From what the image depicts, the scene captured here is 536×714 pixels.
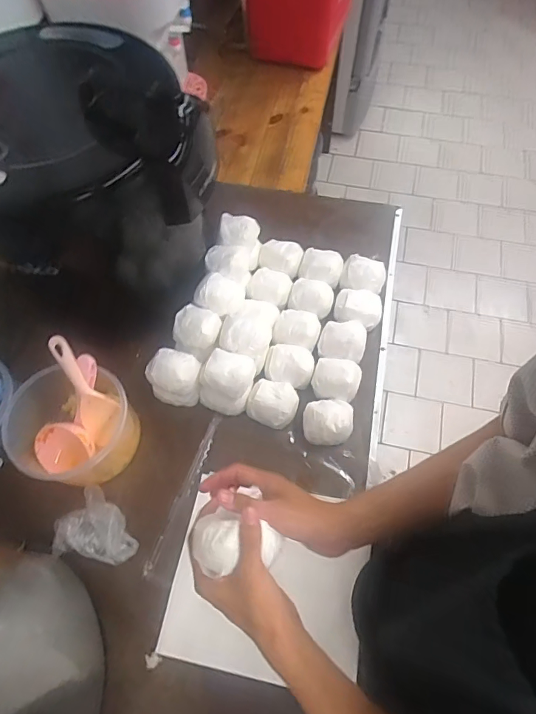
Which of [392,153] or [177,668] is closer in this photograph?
[177,668]

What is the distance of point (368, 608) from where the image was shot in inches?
19.63

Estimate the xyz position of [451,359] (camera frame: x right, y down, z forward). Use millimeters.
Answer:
(720, 11, 1706)

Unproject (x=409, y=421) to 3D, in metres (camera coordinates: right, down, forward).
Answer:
(0.515, 0.236, 1.581)

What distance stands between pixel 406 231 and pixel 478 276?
37.4 centimetres

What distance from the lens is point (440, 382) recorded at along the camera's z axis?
166.3 centimetres

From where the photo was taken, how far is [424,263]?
6.279 feet

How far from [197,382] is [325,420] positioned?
0.727 feet

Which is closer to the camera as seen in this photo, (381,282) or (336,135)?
(381,282)

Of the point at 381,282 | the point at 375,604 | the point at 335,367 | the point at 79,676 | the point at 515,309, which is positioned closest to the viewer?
the point at 375,604

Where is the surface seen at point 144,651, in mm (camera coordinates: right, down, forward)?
(-173, 412, 606)

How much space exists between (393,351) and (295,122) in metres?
0.915

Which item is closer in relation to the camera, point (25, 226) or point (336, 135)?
point (25, 226)

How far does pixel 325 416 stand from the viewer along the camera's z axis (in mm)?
704

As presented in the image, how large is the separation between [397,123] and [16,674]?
2687mm

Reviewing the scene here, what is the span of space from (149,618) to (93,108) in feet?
2.356

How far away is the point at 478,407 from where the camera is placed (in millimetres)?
1597

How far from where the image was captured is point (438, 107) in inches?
93.70

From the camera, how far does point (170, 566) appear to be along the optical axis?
67.2 cm

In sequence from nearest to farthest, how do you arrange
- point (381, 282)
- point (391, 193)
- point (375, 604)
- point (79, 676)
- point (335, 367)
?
1. point (375, 604)
2. point (79, 676)
3. point (335, 367)
4. point (381, 282)
5. point (391, 193)

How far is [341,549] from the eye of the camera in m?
0.437

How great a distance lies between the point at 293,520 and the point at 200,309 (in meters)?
0.443

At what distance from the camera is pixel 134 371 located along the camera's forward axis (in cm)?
81.9
